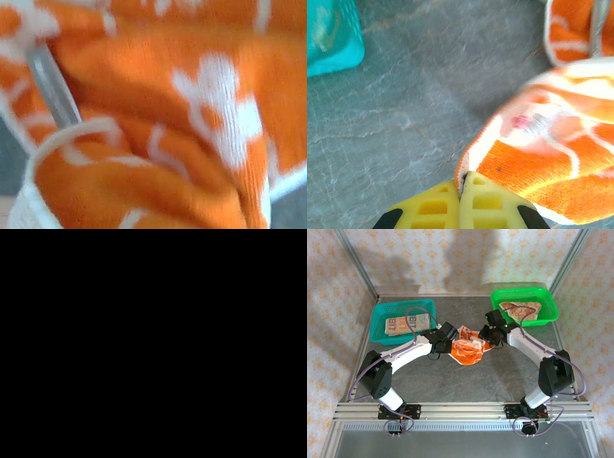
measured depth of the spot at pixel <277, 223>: 19 cm
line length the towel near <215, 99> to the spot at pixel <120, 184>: 5 cm
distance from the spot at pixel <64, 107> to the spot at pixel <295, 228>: 13 cm
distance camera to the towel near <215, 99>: 16 cm
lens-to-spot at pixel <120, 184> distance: 16 cm
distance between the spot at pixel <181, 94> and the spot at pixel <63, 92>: 7 cm
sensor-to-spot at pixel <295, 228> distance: 19 cm
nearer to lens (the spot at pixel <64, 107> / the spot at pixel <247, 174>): the spot at pixel <247, 174>
